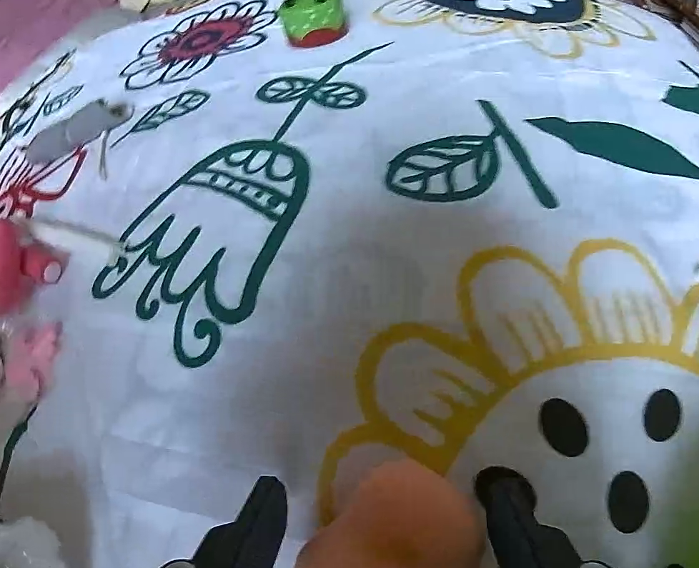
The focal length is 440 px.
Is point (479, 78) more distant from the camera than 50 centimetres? No
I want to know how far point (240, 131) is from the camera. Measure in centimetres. 23 centimetres
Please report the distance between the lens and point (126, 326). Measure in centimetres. 18 centimetres
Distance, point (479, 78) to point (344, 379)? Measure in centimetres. 19 centimetres
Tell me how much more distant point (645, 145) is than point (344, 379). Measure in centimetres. 4 centimetres
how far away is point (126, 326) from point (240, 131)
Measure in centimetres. 12 centimetres
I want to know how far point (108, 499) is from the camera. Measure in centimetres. 14 centimetres
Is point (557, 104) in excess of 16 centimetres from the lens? Yes
